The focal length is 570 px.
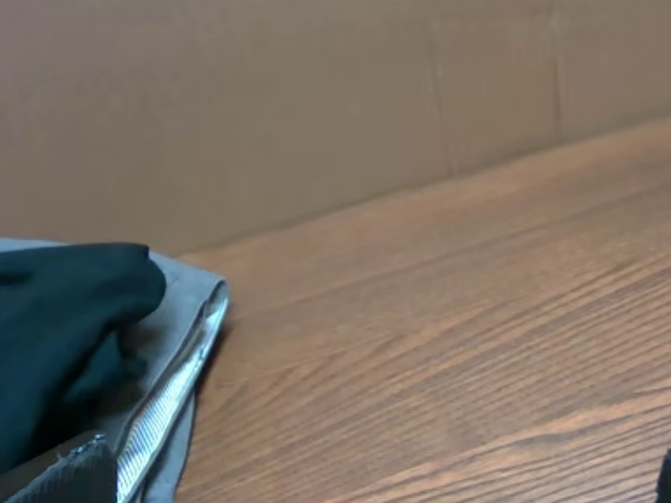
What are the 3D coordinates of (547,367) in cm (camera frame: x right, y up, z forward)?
(13.2, -7.2, 34.1)

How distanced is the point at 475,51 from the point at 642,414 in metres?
0.43

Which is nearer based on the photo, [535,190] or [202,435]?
[202,435]

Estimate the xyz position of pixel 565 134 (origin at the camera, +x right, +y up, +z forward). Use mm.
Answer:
(272, 139, 654)

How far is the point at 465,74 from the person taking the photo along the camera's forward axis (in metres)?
0.60

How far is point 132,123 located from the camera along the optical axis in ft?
1.85

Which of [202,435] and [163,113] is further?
[163,113]

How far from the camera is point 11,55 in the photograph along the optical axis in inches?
20.54

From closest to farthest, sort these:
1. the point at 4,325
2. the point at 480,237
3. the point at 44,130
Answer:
the point at 4,325 < the point at 480,237 < the point at 44,130

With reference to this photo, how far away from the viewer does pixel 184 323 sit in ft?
1.31

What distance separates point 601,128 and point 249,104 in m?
0.41

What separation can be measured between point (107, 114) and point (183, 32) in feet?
0.34

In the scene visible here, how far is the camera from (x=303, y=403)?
1.213ft

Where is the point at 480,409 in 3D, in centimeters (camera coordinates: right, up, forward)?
(8.5, -9.2, 32.5)

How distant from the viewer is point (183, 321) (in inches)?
15.72

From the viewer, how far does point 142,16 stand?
0.53 m

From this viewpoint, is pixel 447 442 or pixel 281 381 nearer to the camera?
pixel 447 442

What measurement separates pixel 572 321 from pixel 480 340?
63 mm

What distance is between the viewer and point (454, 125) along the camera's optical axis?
623mm

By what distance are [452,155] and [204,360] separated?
37.0cm

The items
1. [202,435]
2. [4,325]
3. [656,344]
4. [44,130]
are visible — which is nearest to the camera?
[4,325]

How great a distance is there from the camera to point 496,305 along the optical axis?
409 millimetres

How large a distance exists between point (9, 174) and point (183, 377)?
312 mm
